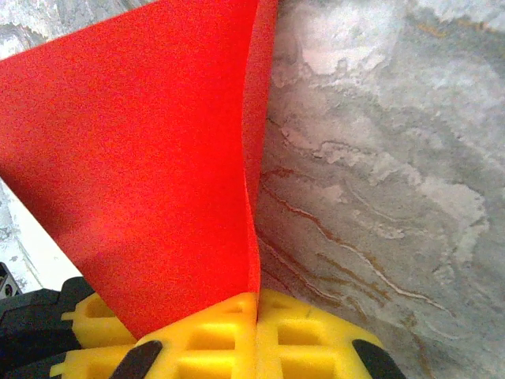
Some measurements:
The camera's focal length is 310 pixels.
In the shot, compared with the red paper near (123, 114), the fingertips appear lower.
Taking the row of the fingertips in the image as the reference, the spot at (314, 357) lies below it.
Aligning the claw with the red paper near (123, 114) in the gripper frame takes 3.5 cm left and 5.5 cm up.
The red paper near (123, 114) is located 6.7 cm from the end effector's fingertips.
